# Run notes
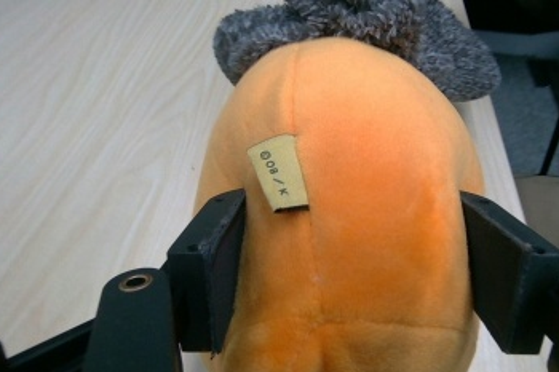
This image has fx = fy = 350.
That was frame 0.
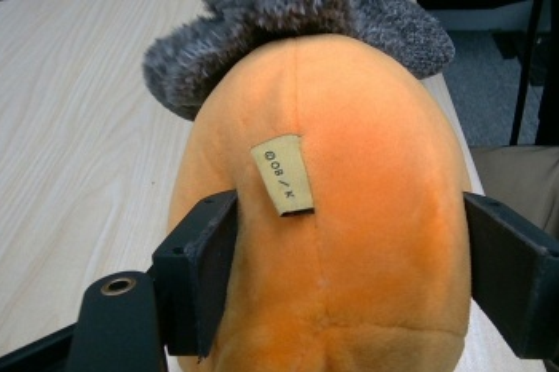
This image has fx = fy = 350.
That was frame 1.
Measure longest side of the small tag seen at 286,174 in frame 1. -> 1.8 cm
